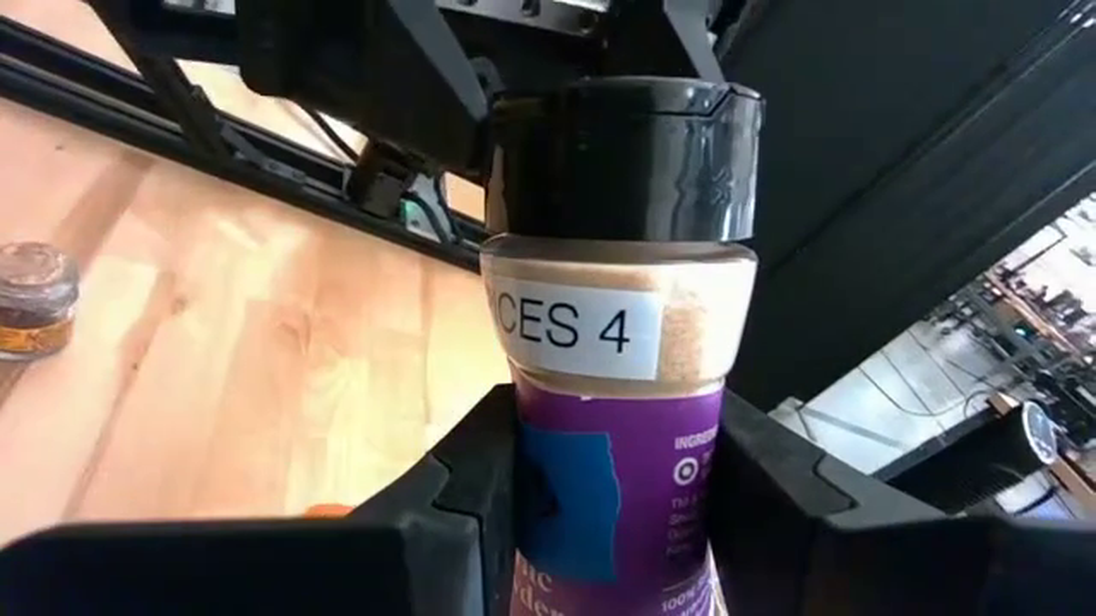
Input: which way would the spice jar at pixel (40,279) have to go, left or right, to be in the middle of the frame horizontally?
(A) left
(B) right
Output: B
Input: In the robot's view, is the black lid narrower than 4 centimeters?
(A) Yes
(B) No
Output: A
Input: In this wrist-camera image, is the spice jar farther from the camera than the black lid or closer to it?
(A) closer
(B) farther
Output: B
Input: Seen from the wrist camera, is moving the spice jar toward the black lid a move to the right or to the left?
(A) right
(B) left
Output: A
